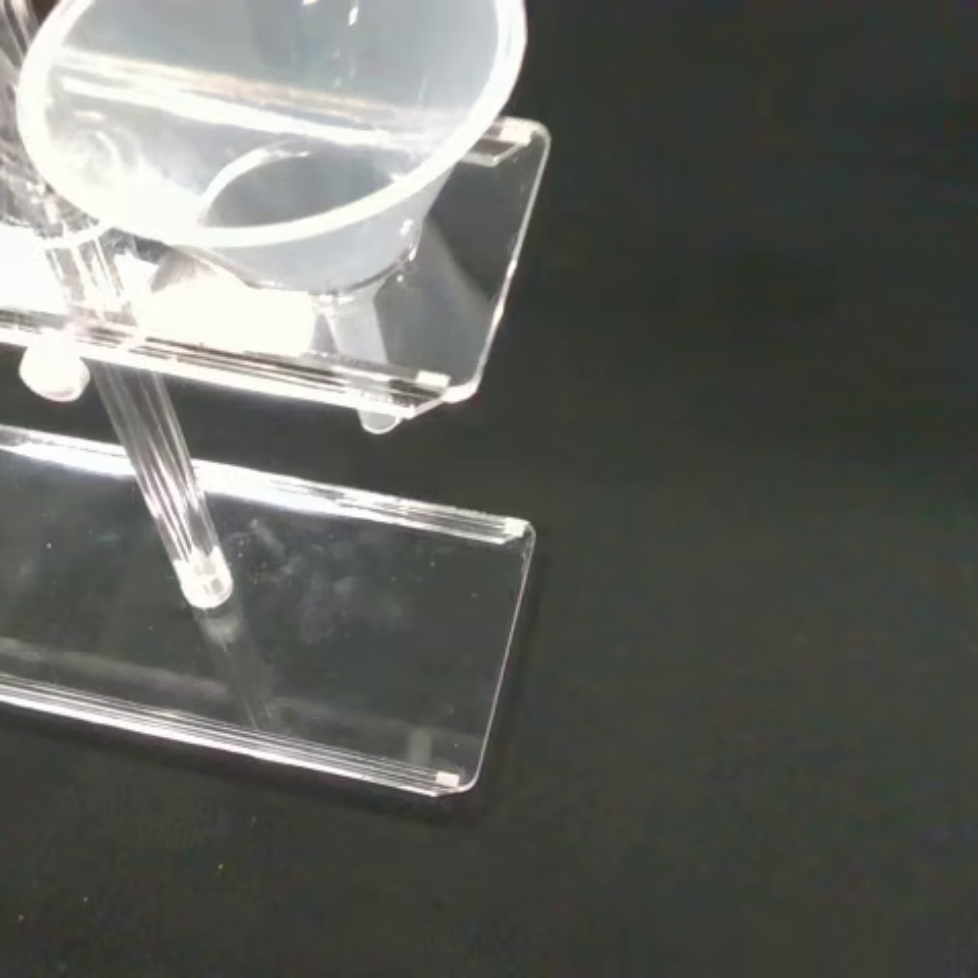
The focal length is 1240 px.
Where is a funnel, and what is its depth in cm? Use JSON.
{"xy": [280, 141], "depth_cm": 24.8}
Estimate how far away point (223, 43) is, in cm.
24.5
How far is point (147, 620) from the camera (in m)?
0.401
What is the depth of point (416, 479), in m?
0.429
